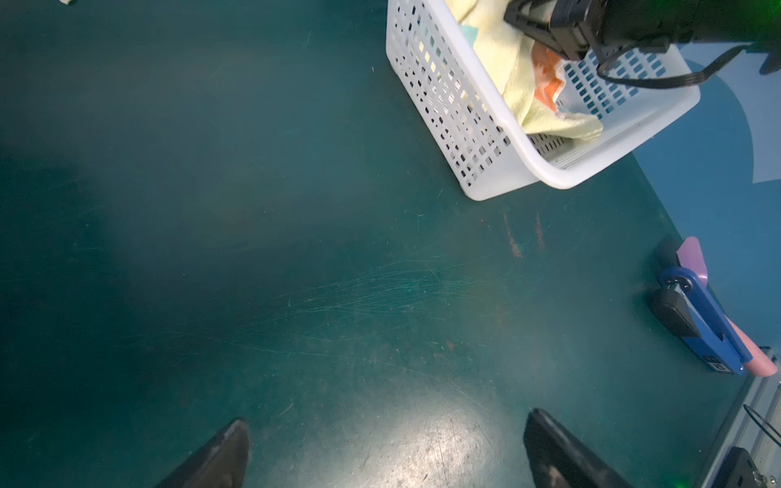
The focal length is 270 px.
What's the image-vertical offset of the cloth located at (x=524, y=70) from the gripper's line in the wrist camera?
12.9 cm up
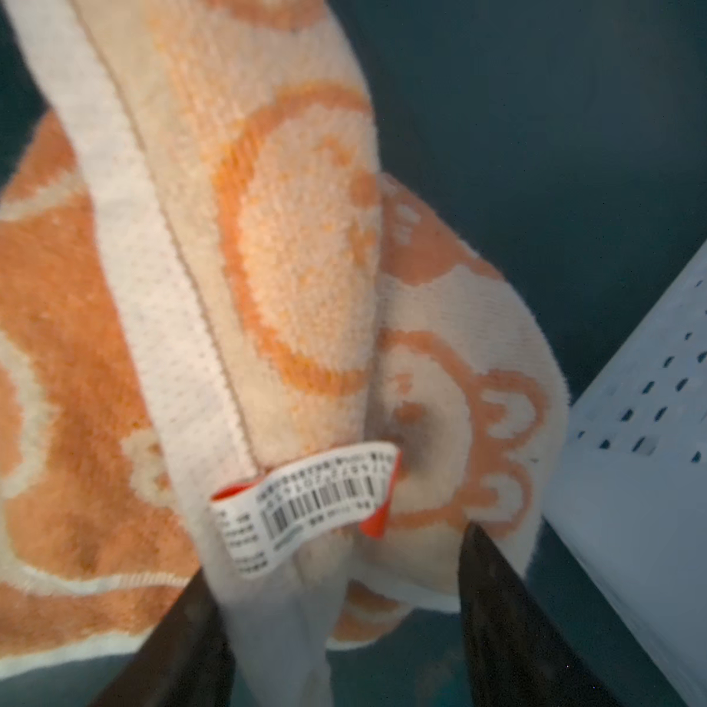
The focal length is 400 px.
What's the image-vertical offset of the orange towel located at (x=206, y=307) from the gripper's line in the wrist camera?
6.2 cm up
